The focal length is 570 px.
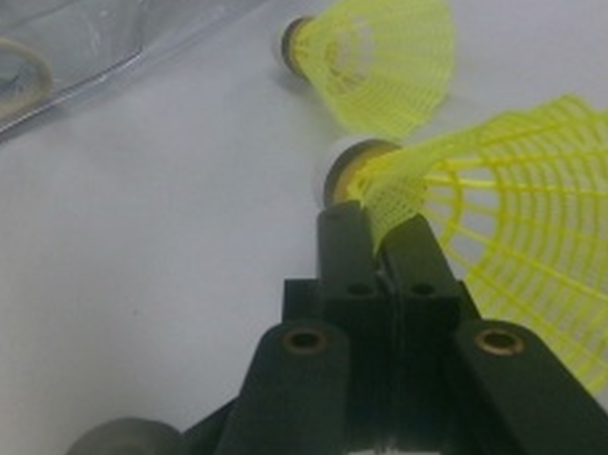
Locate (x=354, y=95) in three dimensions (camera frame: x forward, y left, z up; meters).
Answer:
(0.238, -0.021, 0.055)

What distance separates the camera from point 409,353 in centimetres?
7.6

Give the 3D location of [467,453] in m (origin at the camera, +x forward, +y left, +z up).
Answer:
(0.068, -0.019, -0.027)

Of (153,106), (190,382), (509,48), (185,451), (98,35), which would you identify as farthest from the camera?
(98,35)

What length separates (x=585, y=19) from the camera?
257 millimetres

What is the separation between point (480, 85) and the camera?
0.242m

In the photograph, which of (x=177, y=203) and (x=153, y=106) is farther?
(x=153, y=106)

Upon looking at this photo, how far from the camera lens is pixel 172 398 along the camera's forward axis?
0.573 feet

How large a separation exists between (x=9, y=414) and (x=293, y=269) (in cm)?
10.1

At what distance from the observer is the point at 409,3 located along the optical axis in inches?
8.70

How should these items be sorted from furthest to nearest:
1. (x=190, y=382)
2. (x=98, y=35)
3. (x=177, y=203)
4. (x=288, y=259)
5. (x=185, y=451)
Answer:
(x=98, y=35), (x=177, y=203), (x=288, y=259), (x=190, y=382), (x=185, y=451)

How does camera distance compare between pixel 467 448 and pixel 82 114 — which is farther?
pixel 82 114

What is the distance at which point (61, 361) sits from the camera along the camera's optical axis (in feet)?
0.628

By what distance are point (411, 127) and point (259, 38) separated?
0.366 feet

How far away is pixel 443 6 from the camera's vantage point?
221mm

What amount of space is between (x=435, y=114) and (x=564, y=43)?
0.237 ft

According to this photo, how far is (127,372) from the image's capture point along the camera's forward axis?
184 mm

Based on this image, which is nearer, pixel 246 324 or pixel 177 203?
pixel 246 324

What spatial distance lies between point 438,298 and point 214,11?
0.953 feet

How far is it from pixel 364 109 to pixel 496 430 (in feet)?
0.629

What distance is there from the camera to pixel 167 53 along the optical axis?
0.305 metres

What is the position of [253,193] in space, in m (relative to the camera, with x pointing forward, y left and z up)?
(0.225, 0.019, 0.014)
